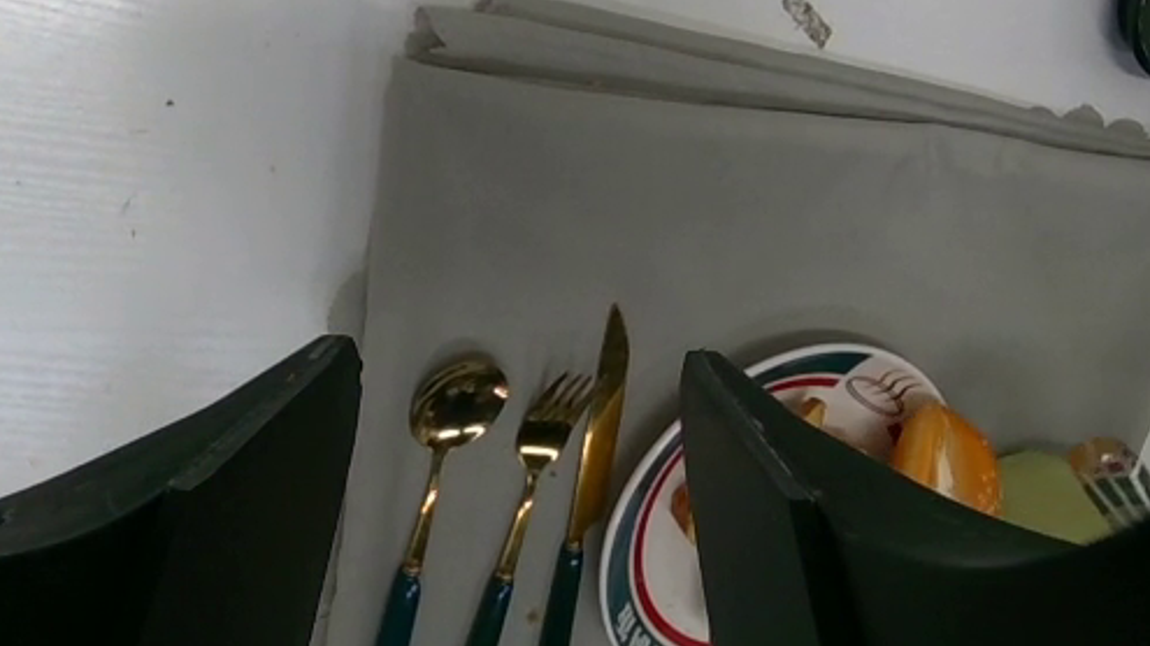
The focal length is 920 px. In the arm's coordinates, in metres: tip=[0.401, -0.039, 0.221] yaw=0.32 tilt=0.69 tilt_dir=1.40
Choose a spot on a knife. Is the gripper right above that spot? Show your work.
Knife: pixel (588, 505)
Spot straight below the gripper: (333, 155)
Gap right in the picture ≈ 0.103 m
Gap up in the picture ≈ -0.165 m
Picture right, in the arm's axes = (cos(yaw), sin(yaw)) = (cos(0.32), sin(0.32)) = (0.949, 0.315)
Picture up, in the arm's axes = (-sin(yaw), cos(yaw)) = (-0.315, 0.949)
Move = gap right × picture right + gap up × picture up = 0.103 × (0.949, 0.315) + (-0.165) × (-0.315, 0.949) = (0.150, -0.124) m
New position = tip + move = (0.401, -0.039) + (0.150, -0.124) = (0.551, -0.163) m
Length of the move = √(0.150² + (-0.124)²) = 0.195 m
Lined up (within 0.02 m)? 0.195 ≥ 0.02, so no
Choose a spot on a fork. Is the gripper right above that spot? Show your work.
Fork: pixel (554, 414)
Spot straight below the gripper: (333, 155)
Gap right in the picture ≈ 0.085 m
Gap up in the picture ≈ -0.116 m
Picture right, in the arm's axes = (cos(yaw), sin(yaw)) = (cos(0.32), sin(0.32)) = (0.949, 0.315)
Picture up, in the arm's axes = (-sin(yaw), cos(yaw)) = (-0.315, 0.949)
Move = gap right × picture right + gap up × picture up = 0.085 × (0.949, 0.315) + (-0.116) × (-0.315, 0.949) = (0.117, -0.083) m
New position = tip + move = (0.401, -0.039) + (0.117, -0.083) = (0.518, -0.122) m
Length of the move = √(0.117² + (-0.083)²) = 0.143 m
Lined up (within 0.02 m)? 0.143 ≥ 0.02, so no
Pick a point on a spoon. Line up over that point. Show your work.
Spoon: pixel (461, 400)
Spot straight below the gripper: (333, 155)
Gap right in the picture ≈ 0.042 m
Gap up in the picture ≈ -0.098 m
Picture right, in the arm's axes = (cos(yaw), sin(yaw)) = (cos(0.32), sin(0.32)) = (0.949, 0.315)
Picture up, in the arm's axes = (-sin(yaw), cos(yaw)) = (-0.315, 0.949)
Move = gap right × picture right + gap up × picture up = 0.042 × (0.949, 0.315) + (-0.098) × (-0.315, 0.949) = (0.071, -0.080) m
New position = tip + move = (0.401, -0.039) + (0.071, -0.080) = (0.472, -0.119) m
Length of the move = √(0.071² + (-0.080)²) = 0.107 m
Lined up before moving (within 0.02 m)? 0.107 ≥ 0.02, so no
